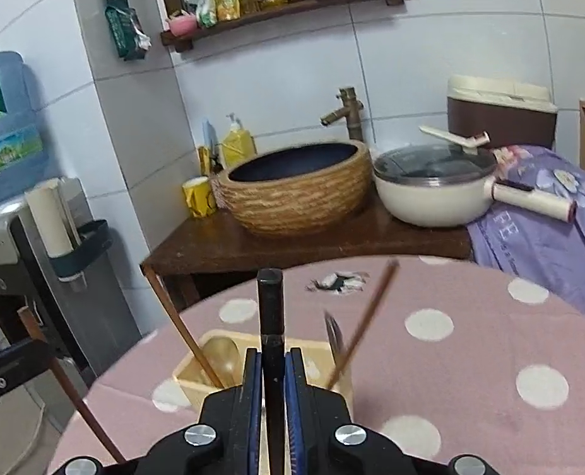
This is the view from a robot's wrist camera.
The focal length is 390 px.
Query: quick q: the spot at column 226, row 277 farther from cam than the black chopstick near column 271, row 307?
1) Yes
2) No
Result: 1
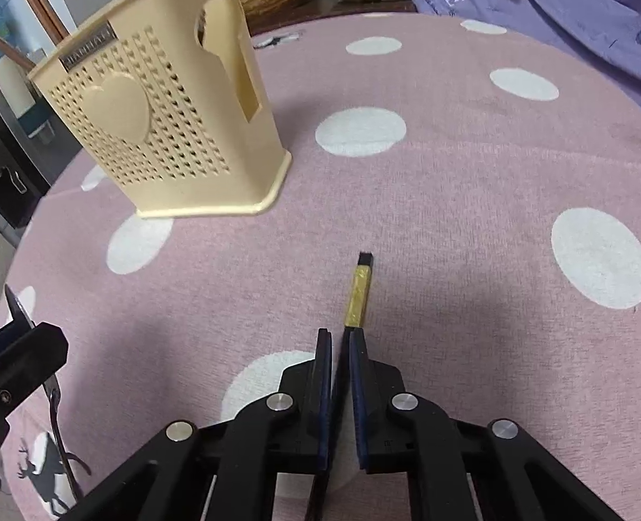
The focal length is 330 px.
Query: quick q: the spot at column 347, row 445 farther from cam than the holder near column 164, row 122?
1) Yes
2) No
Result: 2
